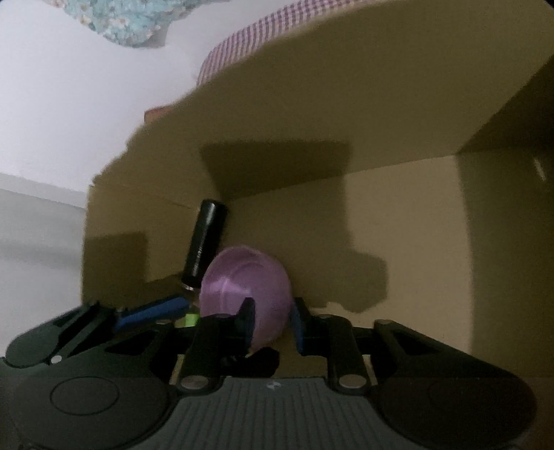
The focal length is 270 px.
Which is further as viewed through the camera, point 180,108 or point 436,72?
point 180,108

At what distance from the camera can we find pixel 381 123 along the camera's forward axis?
0.121 meters

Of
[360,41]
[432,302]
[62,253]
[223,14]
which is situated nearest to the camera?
[360,41]

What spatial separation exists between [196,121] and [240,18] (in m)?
0.808

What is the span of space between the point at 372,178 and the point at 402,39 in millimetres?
108

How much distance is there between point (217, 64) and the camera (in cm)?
30.3

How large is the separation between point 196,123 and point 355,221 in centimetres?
11.5

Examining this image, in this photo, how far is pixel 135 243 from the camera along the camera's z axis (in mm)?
186

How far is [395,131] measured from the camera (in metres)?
0.126

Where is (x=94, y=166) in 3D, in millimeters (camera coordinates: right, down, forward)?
(-490, -166, 597)

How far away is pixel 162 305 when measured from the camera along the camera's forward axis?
0.152 m

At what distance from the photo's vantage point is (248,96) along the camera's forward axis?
0.106m

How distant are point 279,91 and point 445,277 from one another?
0.133 meters

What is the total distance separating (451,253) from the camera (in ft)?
0.439

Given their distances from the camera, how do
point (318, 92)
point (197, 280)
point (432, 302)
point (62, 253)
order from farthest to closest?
1. point (62, 253)
2. point (197, 280)
3. point (432, 302)
4. point (318, 92)

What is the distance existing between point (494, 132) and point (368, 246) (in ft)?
0.356

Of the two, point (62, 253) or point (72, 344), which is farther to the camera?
point (62, 253)

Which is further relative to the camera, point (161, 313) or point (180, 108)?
point (161, 313)

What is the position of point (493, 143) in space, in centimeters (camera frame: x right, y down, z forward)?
(12.9, -5.1, 11.7)

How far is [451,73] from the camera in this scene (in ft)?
0.257

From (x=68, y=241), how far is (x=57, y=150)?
44.2 centimetres

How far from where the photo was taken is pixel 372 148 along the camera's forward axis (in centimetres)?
14.6

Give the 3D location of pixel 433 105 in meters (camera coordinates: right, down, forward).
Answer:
(0.072, -0.056, 0.100)
